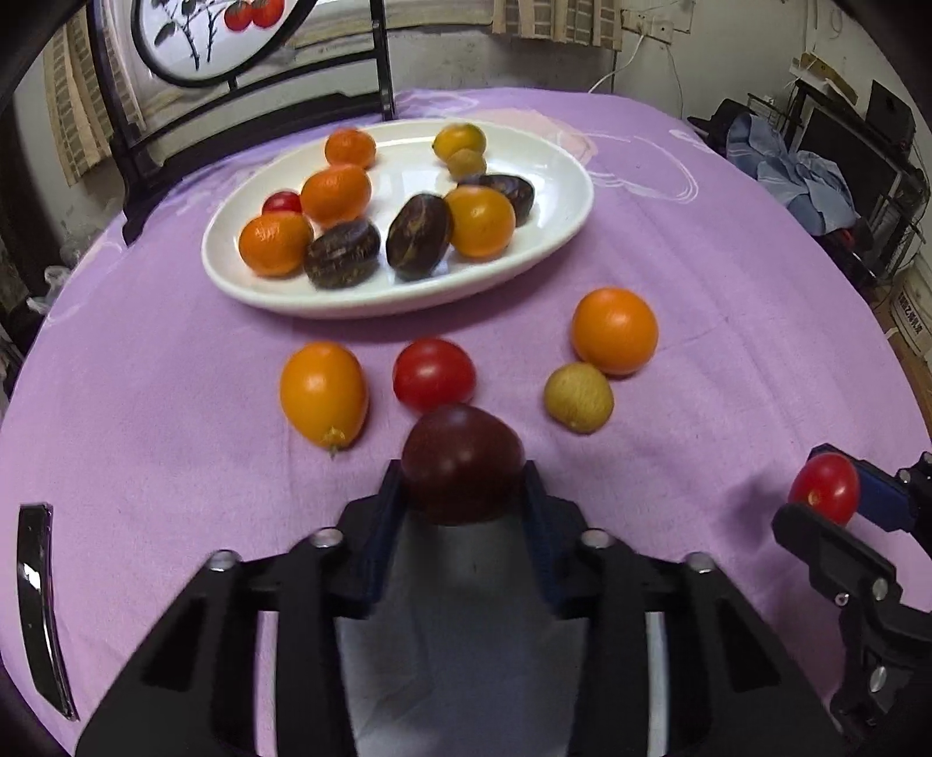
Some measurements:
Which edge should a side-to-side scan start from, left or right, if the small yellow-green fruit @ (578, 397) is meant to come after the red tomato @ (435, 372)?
Left

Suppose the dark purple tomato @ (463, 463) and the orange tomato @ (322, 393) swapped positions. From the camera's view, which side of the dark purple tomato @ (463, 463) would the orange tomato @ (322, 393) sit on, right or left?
Right

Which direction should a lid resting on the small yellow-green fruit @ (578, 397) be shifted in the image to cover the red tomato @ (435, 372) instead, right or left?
Left

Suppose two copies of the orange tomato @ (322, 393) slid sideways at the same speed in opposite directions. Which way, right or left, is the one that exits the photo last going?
Right

